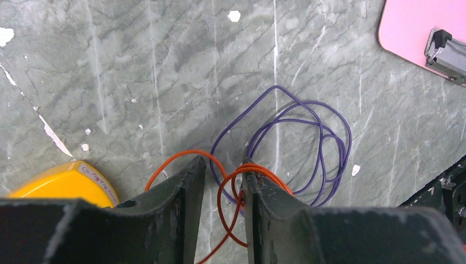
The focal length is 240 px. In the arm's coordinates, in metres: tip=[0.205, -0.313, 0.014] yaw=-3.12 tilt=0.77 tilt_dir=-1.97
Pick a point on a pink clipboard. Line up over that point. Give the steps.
Pink clipboard: at (411, 16)
Where the gripper would land: (219, 158)
Error right in the image: about 0.156 m
Error up in the image: about 0.102 m
Image right, in the arm's axes = (cos(yaw), sin(yaw)) = (cos(-3.12), sin(-3.12)) = (-1.000, -0.022)
Image up, in the arm's axes = (-sin(yaw), cos(yaw)) = (0.022, -1.000)
Move = error right * image right + error up * image up = 0.156 * (-1.000, -0.022) + 0.102 * (0.022, -1.000) = (-0.154, -0.105) m
Goal = tip + move = (0.205, -0.313) + (-0.154, -0.105) = (0.051, -0.418) m
Distance to move = sqrt((-0.154)^2 + (-0.105)^2) = 0.186 m
Lined up before moving (within 0.02 m)? 0.186 >= 0.02, so no
